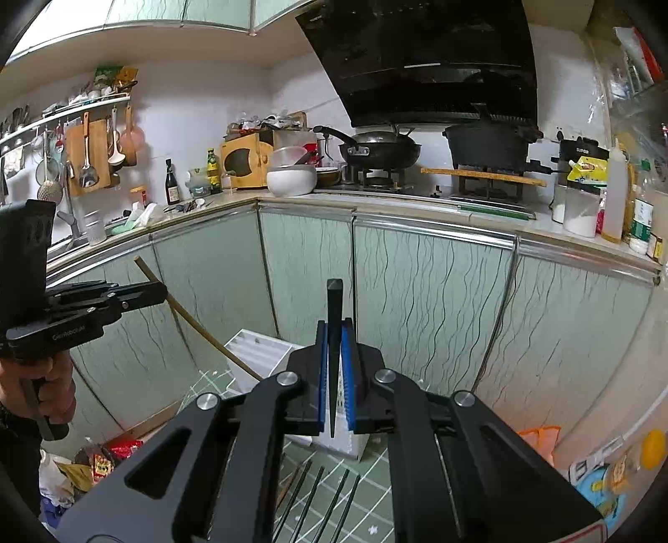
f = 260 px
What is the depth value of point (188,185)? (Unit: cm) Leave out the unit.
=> 117.2
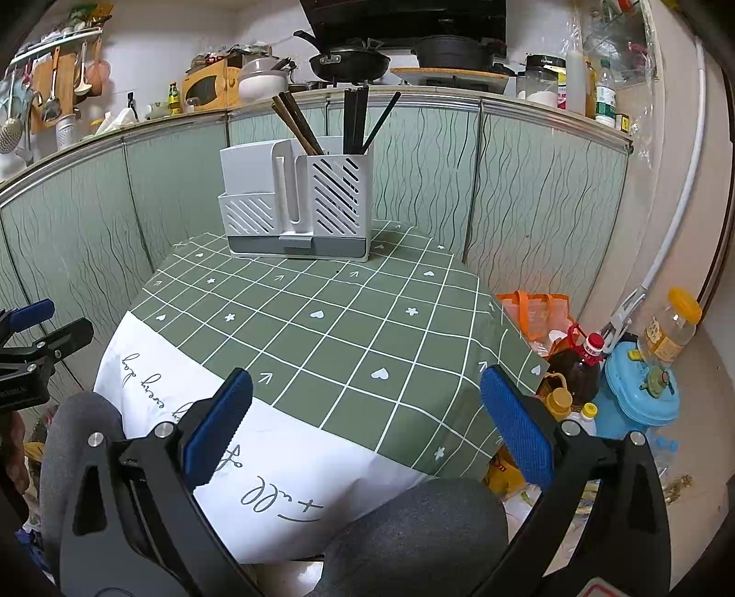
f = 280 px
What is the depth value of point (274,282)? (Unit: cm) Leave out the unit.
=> 37.6
